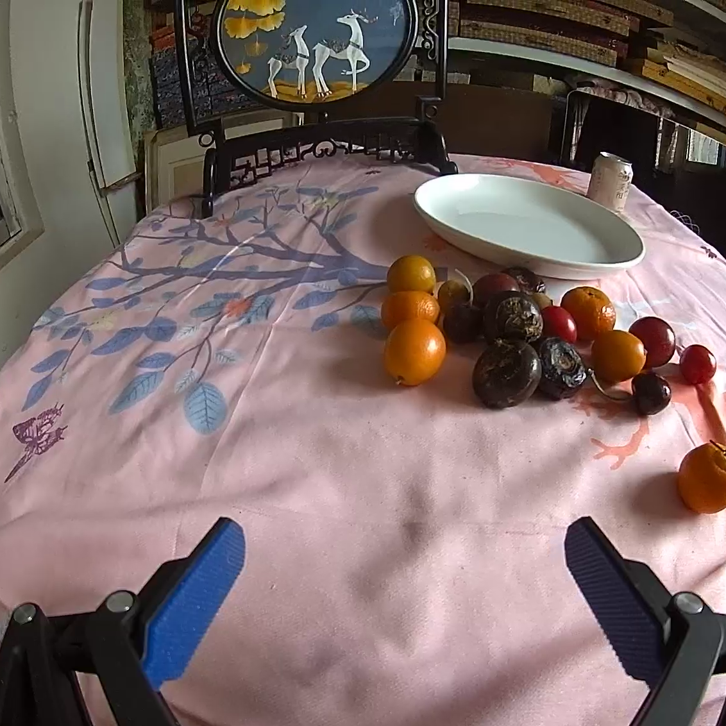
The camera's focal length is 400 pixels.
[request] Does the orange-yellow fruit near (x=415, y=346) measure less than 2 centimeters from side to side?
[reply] No.
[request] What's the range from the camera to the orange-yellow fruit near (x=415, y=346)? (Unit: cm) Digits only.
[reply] 22.2
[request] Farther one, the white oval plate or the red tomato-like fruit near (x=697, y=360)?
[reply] white oval plate
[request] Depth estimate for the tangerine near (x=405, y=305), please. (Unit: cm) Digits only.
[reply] 24.7
